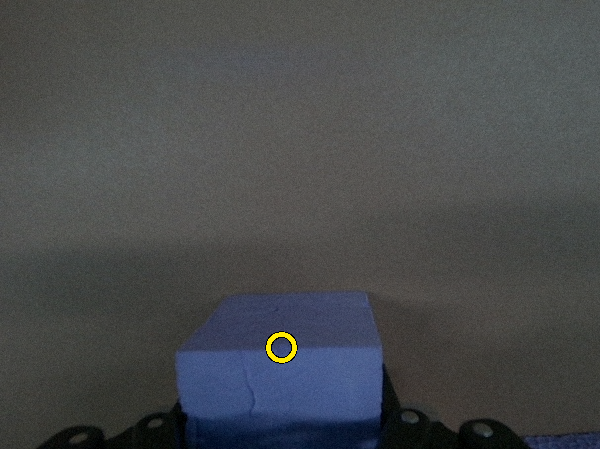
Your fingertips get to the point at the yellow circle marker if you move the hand 0.1 cm left, 3.3 cm up and 4.8 cm back.
